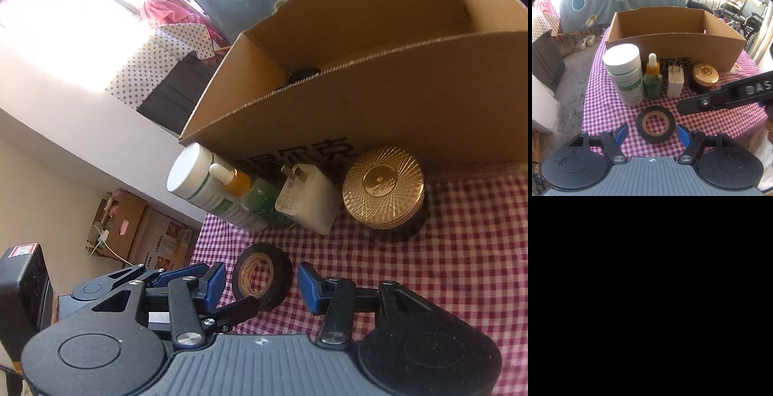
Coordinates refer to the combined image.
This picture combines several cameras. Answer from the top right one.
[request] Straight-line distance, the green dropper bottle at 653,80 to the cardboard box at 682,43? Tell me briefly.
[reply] They're about 8.3 cm apart.
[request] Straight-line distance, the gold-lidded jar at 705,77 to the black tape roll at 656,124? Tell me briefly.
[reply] They're about 12.5 cm apart.
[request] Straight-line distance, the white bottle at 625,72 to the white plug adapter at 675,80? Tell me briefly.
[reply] They're about 8.6 cm apart.
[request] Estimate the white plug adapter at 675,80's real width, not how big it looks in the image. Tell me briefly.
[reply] I'd estimate 2.7 cm.
